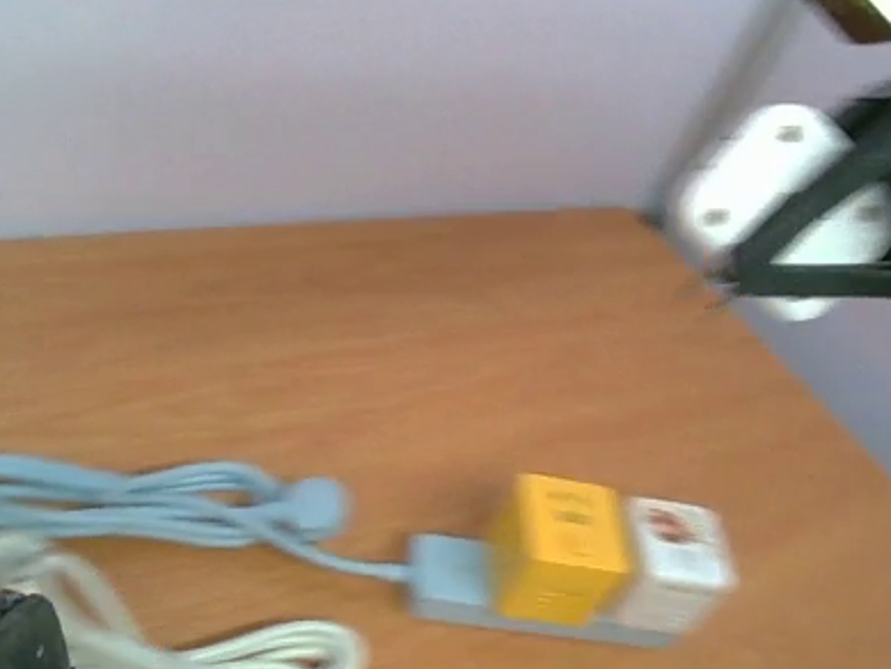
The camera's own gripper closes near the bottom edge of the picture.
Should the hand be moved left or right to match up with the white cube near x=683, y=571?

Right.

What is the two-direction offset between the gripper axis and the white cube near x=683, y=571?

Right: 0.109 meters / down: 0.263 meters.

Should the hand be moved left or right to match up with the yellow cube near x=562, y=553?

Right.

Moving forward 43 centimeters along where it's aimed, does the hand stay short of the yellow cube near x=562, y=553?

No.

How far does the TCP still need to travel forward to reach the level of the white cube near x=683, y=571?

0.317 meters.

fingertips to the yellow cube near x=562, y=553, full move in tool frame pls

Right: 0.040 meters / down: 0.240 meters / forward: 0.304 meters.

